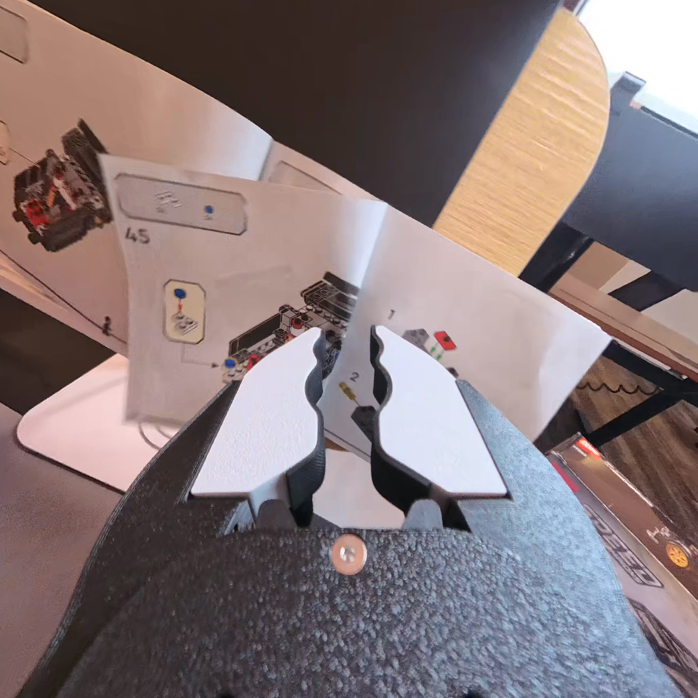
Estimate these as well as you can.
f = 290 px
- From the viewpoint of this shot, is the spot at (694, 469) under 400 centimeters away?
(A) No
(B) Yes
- (B) Yes
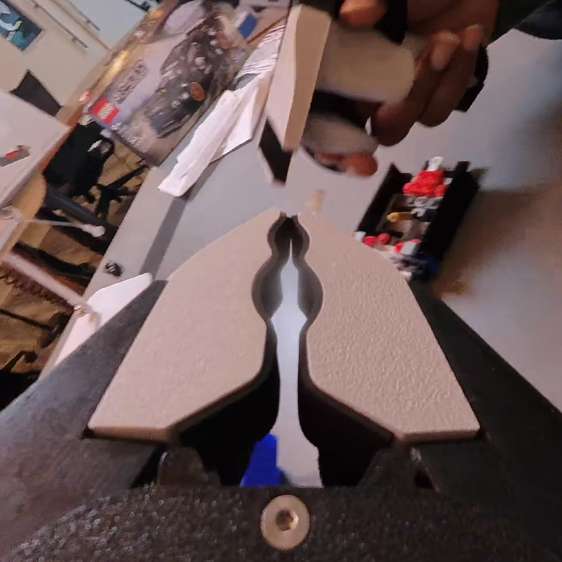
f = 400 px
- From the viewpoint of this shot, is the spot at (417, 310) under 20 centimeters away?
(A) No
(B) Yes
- (B) Yes
